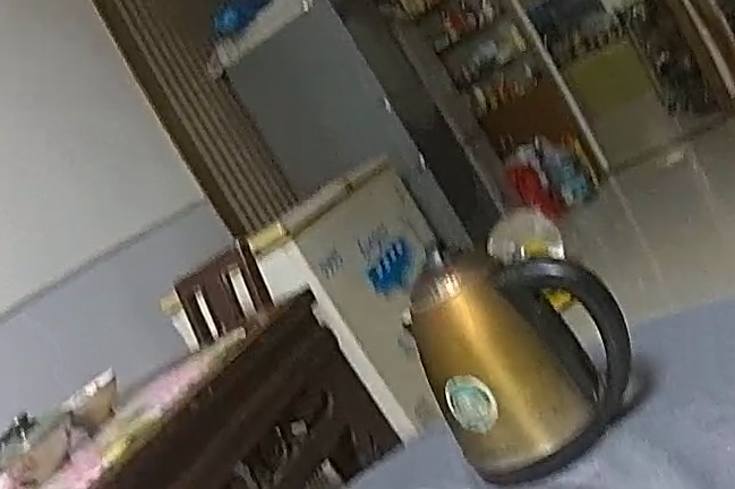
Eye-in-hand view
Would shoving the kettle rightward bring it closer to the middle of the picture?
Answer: no
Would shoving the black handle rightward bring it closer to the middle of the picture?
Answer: no
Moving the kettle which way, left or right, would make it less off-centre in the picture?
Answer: left
